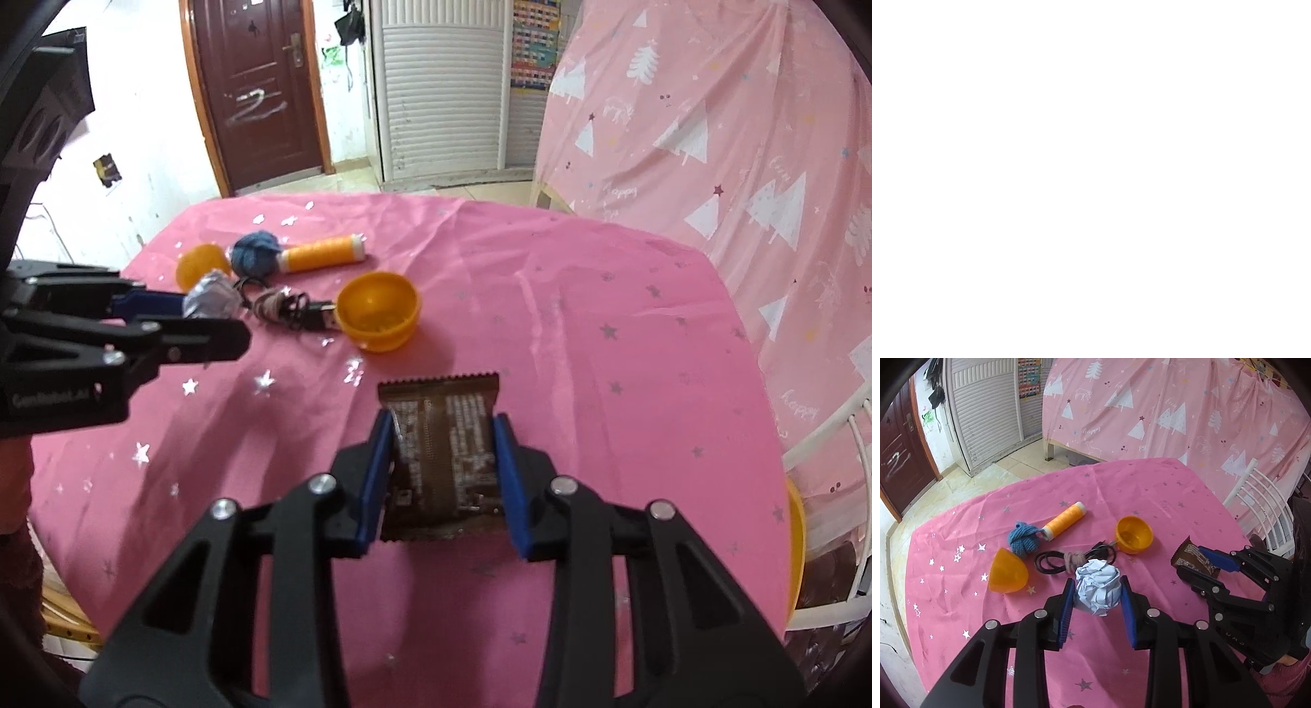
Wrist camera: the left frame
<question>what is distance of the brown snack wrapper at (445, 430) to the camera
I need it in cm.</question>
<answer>~11.4 centimeters.</answer>
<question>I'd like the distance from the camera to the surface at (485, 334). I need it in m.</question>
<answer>~0.174 meters.</answer>
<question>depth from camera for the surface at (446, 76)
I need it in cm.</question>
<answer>~140.5 centimeters.</answer>
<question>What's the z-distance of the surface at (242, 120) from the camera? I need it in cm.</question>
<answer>~167.4 centimeters.</answer>
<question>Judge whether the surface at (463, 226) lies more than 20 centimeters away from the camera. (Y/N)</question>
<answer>Y.</answer>
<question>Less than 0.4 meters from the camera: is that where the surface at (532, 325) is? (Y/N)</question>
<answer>Y.</answer>
